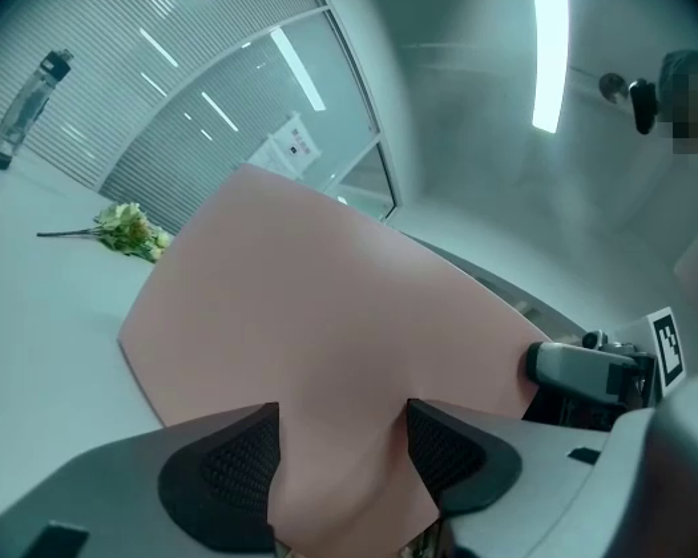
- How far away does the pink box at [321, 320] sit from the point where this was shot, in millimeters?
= 102
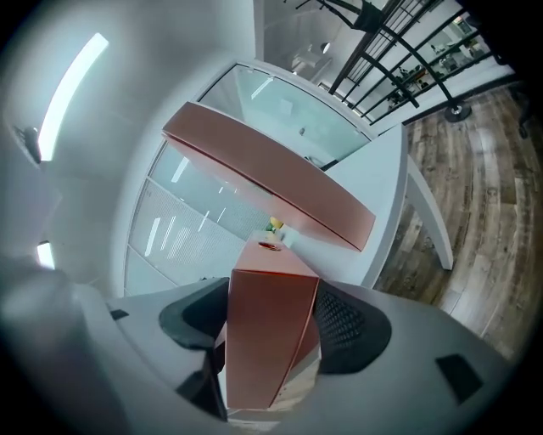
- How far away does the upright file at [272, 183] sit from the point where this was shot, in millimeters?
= 139
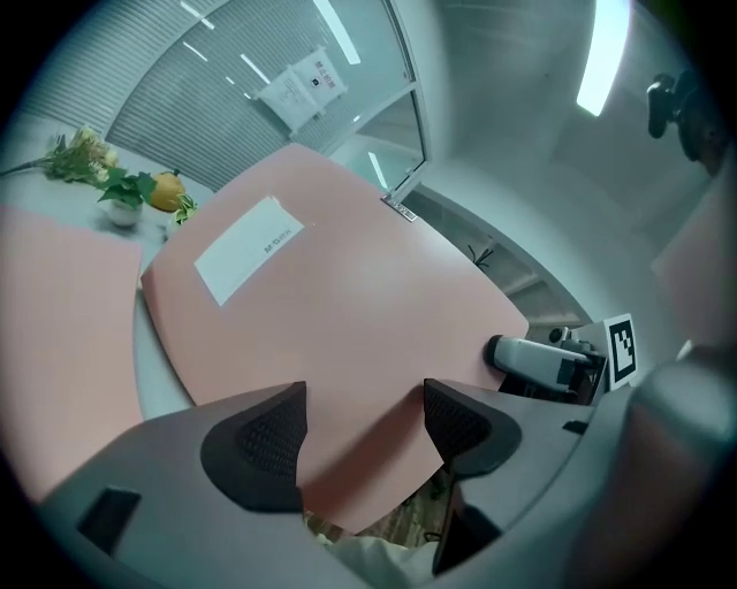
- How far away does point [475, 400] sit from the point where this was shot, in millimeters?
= 45
